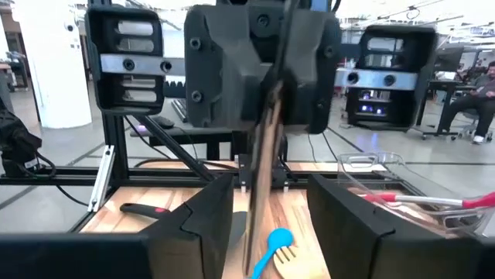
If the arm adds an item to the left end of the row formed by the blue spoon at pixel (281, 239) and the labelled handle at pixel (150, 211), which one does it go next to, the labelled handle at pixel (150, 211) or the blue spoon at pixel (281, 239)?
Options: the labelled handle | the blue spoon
the labelled handle
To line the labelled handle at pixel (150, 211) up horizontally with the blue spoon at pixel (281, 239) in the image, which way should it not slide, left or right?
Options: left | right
left
